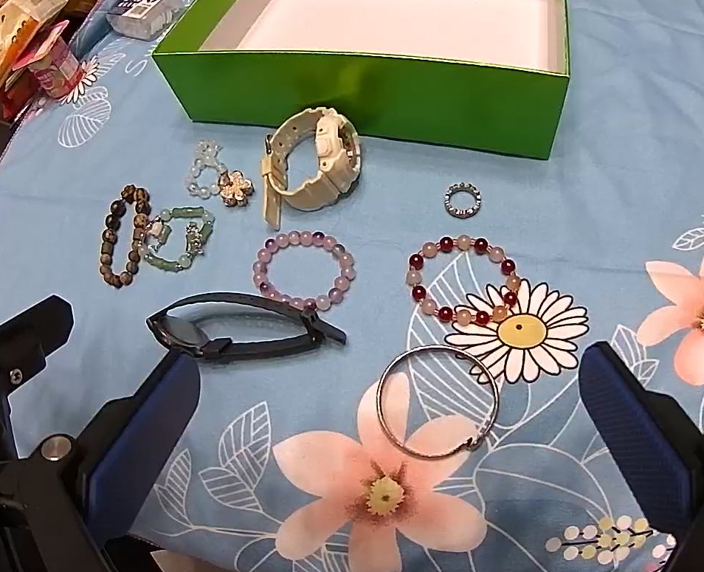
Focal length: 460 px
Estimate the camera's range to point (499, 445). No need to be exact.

21 centimetres.

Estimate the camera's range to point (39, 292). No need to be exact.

30 centimetres.

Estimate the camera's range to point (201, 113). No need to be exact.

32 centimetres.

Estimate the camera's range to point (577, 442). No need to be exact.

20 centimetres.

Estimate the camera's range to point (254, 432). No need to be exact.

24 centimetres.

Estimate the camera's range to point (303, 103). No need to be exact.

28 centimetres.

